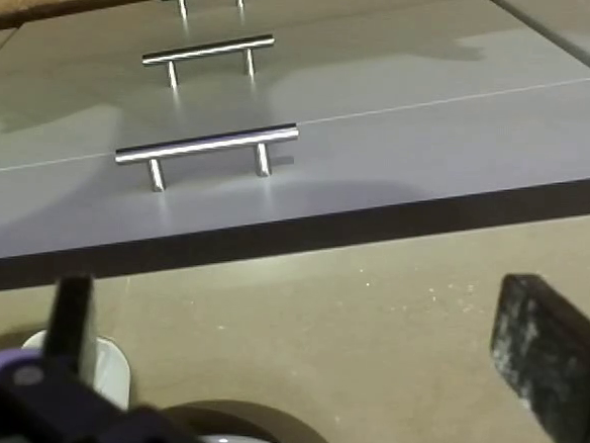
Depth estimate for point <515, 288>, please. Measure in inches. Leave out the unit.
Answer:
6.4
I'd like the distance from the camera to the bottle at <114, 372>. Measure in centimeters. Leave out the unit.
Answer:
42.2
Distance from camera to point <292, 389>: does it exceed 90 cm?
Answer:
Nope
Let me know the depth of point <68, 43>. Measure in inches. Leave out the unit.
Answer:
36.8
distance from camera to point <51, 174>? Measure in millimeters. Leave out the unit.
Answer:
567
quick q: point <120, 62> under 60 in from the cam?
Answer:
Yep
